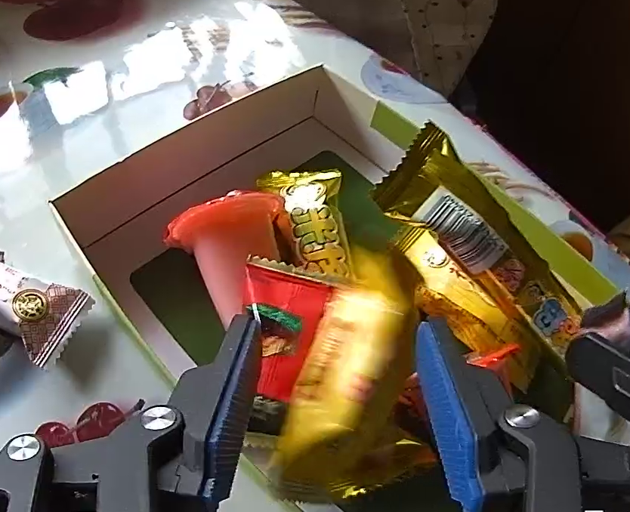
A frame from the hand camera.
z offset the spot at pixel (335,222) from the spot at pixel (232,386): 85 millimeters.
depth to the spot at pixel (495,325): 164 millimeters.
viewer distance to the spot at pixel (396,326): 124 millimeters.
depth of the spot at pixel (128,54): 263 millimeters.
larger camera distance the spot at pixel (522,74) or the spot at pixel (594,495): The spot at pixel (522,74).
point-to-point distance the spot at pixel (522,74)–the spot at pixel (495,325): 825 millimeters.
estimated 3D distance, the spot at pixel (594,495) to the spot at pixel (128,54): 313 millimeters.
